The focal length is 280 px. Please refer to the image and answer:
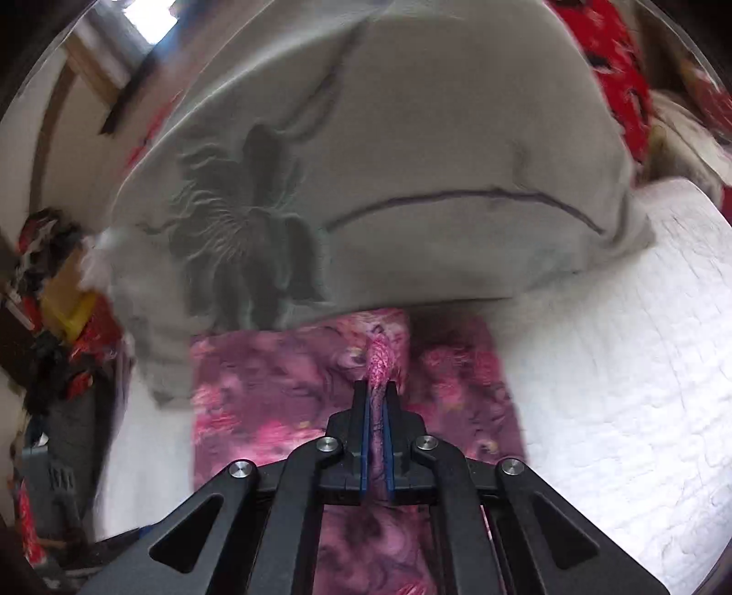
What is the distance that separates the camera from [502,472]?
2.53 inches

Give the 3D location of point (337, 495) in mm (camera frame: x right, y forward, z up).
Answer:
(-9, 66, -51)

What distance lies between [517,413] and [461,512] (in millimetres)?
102

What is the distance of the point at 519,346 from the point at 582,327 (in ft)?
0.146

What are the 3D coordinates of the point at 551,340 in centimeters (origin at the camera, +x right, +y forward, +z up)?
(11.0, 14.5, -1.7)

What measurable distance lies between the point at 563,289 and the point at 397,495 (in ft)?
0.547

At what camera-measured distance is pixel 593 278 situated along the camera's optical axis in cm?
14.8

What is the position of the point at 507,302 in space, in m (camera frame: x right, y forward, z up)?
(0.092, 0.174, 0.006)

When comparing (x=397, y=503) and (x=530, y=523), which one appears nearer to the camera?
(x=530, y=523)

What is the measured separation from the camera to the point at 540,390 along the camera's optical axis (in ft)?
0.440

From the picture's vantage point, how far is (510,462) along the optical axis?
0.222 ft

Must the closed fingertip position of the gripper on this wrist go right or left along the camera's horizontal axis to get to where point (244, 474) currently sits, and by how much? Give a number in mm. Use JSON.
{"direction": "left", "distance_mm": 36}

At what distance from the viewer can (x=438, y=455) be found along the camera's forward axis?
73 mm

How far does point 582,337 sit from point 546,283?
0.158 ft

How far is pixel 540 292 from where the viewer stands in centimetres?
16.6

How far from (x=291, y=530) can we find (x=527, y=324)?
0.549ft

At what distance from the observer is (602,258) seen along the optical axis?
5.87 inches

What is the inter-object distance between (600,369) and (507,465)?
107mm

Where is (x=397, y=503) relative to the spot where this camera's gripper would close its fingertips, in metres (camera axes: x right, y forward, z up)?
(0.007, -0.061, -0.019)

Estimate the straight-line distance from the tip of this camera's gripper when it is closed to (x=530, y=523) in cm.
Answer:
9.3

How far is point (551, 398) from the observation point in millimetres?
128

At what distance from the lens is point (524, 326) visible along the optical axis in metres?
0.159
